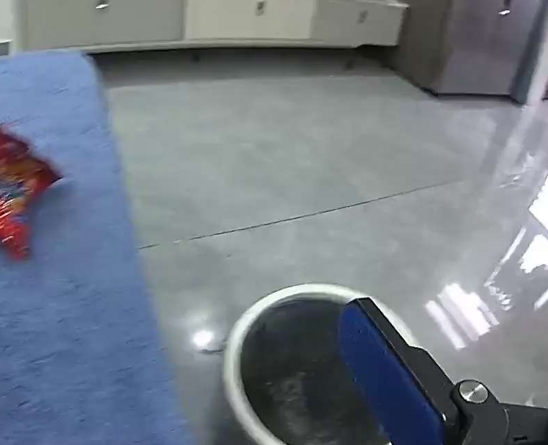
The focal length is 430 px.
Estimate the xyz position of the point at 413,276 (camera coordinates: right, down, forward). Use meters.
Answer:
(0.355, 0.136, 1.023)

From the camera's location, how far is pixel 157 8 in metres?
1.370

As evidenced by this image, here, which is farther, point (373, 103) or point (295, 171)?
point (373, 103)

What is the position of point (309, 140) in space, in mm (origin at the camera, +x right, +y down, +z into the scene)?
(125, -268, 1404)

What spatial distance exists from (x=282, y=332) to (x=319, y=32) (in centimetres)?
160.0

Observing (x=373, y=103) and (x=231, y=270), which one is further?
(x=373, y=103)

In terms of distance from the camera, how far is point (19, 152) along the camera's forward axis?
23.3 centimetres

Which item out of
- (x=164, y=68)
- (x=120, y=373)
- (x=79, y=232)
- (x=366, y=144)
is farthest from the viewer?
(x=164, y=68)

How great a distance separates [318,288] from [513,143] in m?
1.845

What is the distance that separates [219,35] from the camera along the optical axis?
5.179ft

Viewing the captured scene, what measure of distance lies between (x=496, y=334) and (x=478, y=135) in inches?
46.77

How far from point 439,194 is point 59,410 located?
4.422 feet

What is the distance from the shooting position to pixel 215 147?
124.4 cm

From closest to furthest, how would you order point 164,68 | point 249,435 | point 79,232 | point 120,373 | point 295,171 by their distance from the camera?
point 120,373 < point 79,232 < point 249,435 < point 295,171 < point 164,68

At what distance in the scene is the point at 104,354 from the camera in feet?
0.661

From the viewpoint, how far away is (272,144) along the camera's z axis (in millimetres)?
1328

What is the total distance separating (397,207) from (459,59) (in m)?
1.203

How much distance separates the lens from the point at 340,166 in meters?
1.322

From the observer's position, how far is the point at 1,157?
0.221 meters

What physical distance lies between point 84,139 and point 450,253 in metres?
1.041

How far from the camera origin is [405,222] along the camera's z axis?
3.867ft

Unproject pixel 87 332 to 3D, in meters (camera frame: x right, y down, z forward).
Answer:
(-0.097, 0.062, 0.208)
